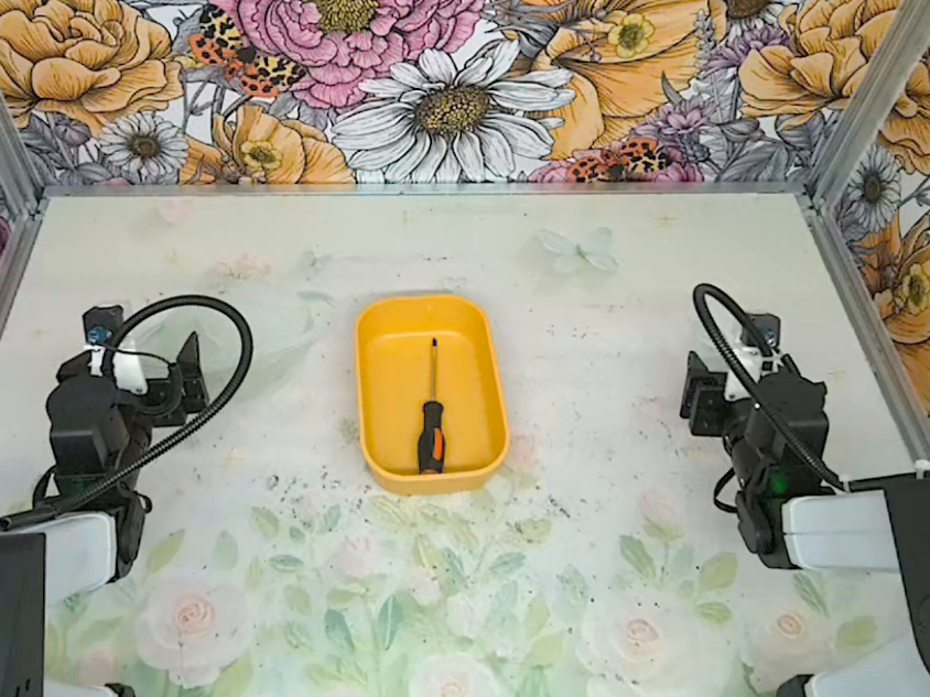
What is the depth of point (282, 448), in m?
0.98
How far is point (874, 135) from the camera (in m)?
1.16
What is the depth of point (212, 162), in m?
1.25
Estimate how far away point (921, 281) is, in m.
1.06
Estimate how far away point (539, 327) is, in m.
1.09
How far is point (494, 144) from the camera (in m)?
1.22
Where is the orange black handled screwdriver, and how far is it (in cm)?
(433, 442), 93.9 cm
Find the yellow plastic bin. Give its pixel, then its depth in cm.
(392, 344), 105.3 cm
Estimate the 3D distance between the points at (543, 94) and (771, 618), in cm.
69.3
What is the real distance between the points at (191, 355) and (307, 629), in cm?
30.0
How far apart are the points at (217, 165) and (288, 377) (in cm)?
38.3
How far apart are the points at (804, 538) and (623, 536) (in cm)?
25.7
